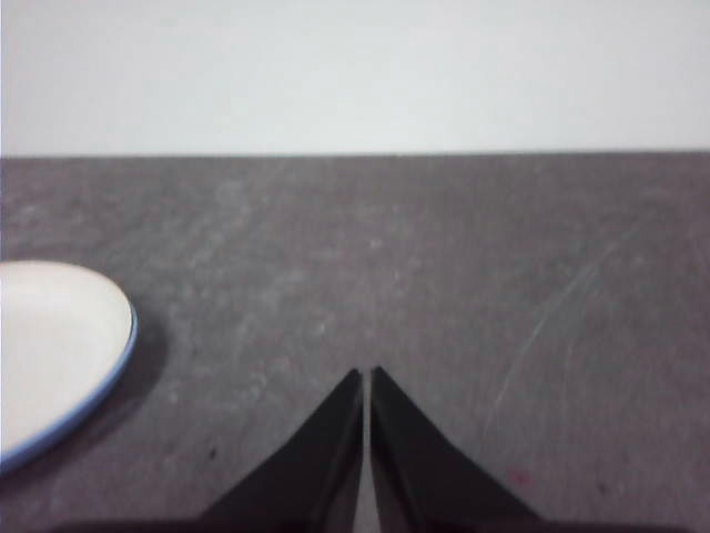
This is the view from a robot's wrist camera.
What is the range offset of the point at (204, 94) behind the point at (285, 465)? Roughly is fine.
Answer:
approximately 0.61 m
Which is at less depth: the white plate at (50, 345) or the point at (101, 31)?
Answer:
the white plate at (50, 345)
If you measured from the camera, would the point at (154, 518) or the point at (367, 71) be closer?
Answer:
the point at (154, 518)
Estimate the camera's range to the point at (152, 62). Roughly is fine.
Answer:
approximately 0.67 m
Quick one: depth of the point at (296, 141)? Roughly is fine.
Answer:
approximately 0.71 m
